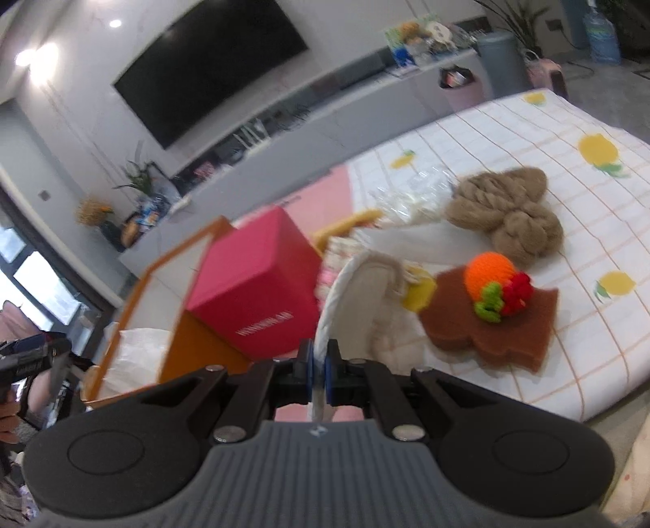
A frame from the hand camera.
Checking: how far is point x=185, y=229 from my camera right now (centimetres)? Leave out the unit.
210.7

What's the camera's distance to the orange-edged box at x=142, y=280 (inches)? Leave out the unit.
19.7

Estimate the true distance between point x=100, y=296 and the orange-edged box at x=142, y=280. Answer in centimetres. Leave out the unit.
248.3

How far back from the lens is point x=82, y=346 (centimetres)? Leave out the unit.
202.5

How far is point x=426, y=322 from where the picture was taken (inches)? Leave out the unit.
9.4

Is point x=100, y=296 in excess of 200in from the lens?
no

